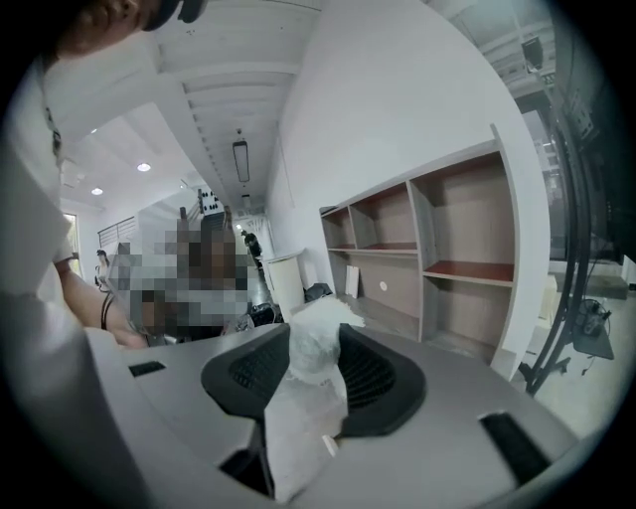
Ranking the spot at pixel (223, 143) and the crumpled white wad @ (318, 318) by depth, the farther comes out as the spot at pixel (223, 143).
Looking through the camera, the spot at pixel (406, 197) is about 0.53 metres away.
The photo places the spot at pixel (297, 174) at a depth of 1.61 metres.
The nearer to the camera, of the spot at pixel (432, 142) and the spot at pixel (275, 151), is the spot at pixel (432, 142).
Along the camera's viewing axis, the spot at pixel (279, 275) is 1.45 metres out.
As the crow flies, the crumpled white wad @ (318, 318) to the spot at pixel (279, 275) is 1.42 metres.
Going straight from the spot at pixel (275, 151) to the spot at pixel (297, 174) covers 1.20 metres.
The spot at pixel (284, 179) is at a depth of 2.14 metres.
